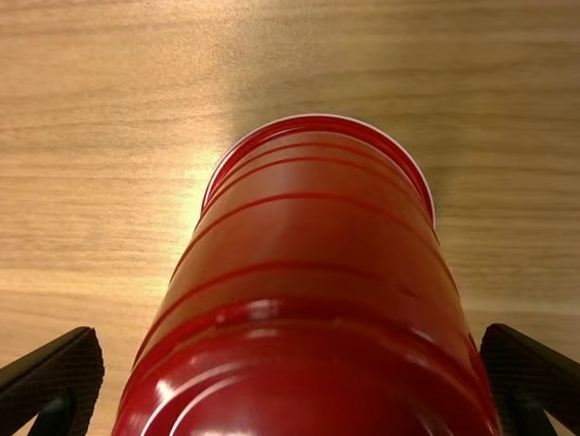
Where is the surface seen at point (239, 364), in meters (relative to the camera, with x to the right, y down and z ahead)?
(-0.008, 0.022, 0.061)

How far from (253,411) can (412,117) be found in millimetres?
119

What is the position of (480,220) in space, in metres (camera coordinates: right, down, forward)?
(0.075, 0.001, 0.158)

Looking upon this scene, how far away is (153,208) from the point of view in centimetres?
16.7

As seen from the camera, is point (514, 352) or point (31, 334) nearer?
point (514, 352)

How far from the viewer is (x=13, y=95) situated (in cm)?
15.4

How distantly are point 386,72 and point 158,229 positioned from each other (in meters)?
0.110

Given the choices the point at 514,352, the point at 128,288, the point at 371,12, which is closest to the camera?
the point at 514,352

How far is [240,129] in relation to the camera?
0.153 m

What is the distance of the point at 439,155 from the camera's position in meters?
0.150

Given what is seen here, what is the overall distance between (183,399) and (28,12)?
0.502 feet

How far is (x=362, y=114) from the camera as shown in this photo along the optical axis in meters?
0.147

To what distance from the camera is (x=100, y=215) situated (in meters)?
0.169

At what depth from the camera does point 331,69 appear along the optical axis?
0.143 meters

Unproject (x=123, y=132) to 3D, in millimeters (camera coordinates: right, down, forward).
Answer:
(-66, -33, 156)

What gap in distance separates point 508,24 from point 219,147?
0.110m

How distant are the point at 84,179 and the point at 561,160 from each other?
0.186m

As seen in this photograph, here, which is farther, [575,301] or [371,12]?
[575,301]

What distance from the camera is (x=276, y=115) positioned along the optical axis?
15.0 cm

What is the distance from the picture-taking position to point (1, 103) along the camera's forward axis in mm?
156

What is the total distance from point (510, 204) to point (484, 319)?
0.052 metres

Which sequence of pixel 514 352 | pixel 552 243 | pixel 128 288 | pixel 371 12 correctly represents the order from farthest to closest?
1. pixel 128 288
2. pixel 552 243
3. pixel 371 12
4. pixel 514 352
